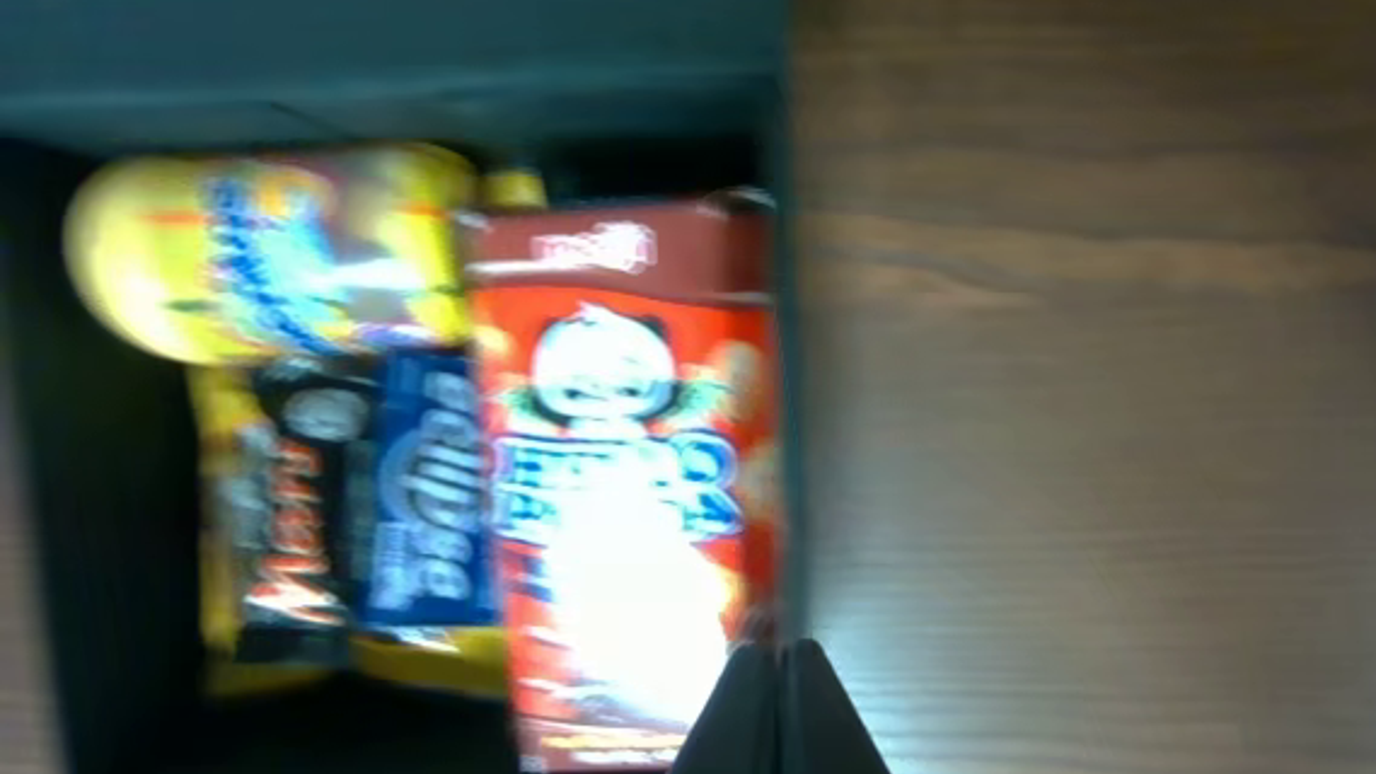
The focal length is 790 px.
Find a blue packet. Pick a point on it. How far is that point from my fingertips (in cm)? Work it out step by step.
Where the fingertips would meet: pixel (765, 702), depth ≈ 9.5 cm
Blue packet: pixel (426, 579), depth ≈ 21.3 cm
Forward = object depth - fingertip depth = 21.3 - 9.5 = 11.8 cm
Right of the fingertips ≈ -9.2 cm
Down from the fingertips ≈ 1.0 cm
Total distance = √(forward² + right² + down²) = √(11.8² + (-9.2)² + 1.0²) = 15.0 cm
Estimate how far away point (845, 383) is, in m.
0.264
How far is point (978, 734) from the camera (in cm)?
27.7
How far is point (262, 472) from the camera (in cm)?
22.9
